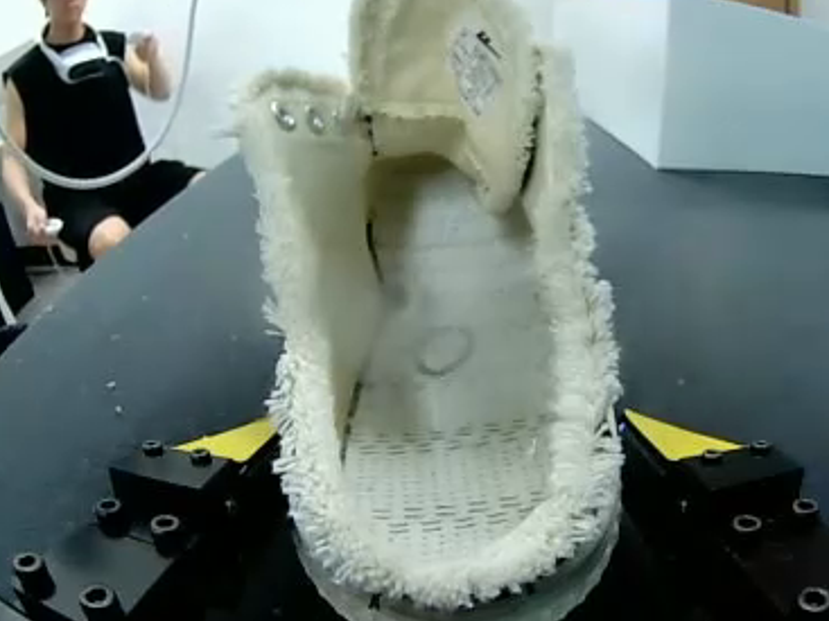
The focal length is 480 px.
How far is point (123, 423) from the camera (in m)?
0.13
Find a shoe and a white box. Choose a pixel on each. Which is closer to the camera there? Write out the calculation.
Shoe: at (446, 394), depth ≈ 13.0 cm
White box: at (701, 80), depth ≈ 32.0 cm
Comparison: 13.0 < 32.0
Closer: shoe
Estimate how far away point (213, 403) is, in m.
0.14
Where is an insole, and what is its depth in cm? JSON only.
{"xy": [446, 461], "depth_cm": 11.0}
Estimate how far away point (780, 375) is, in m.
0.14
